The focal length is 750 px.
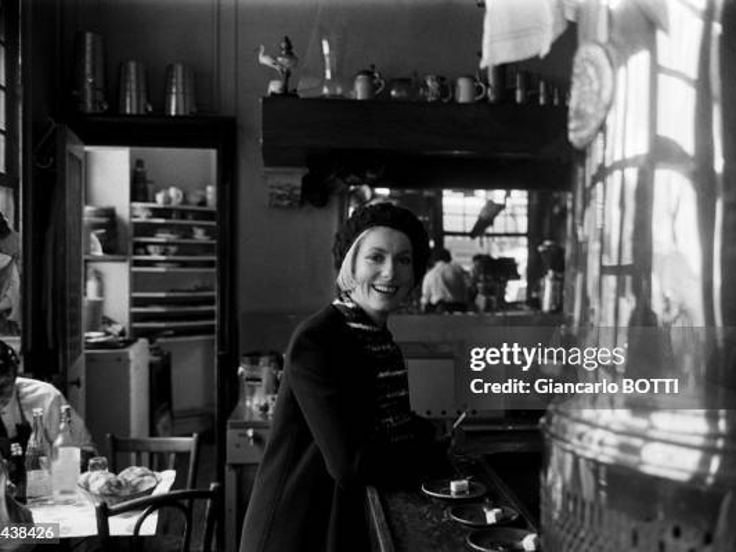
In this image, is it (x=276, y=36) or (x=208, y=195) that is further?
(x=208, y=195)

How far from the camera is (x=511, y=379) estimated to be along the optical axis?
0.65 m

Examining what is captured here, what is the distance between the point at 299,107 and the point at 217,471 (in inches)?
60.1

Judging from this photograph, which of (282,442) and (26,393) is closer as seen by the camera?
(282,442)

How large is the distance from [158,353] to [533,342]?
396 centimetres

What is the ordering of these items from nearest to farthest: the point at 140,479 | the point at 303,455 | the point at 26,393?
the point at 303,455 → the point at 140,479 → the point at 26,393

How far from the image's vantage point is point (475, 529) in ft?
3.04

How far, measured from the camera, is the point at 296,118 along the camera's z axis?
2.44 m

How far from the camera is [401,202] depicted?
10.9ft

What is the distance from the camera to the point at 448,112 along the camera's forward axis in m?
2.53

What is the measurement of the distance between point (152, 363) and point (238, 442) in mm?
2036

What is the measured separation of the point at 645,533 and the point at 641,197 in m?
0.16

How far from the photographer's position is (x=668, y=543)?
13.7 inches

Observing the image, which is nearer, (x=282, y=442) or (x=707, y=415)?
(x=707, y=415)

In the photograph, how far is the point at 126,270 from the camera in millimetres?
4743

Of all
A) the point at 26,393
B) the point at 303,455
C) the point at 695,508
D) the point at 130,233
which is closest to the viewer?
the point at 695,508

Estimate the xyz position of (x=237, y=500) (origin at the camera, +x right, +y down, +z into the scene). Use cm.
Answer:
(-41, 70, 236)

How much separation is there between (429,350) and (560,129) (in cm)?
89

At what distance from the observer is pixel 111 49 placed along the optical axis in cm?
320

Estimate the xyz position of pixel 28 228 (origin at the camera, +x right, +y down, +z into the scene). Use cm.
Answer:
(-123, -17, 274)

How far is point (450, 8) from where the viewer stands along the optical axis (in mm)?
3335

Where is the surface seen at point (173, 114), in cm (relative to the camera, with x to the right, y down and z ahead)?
(-82, -68, 318)

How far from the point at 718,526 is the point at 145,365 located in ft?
12.6
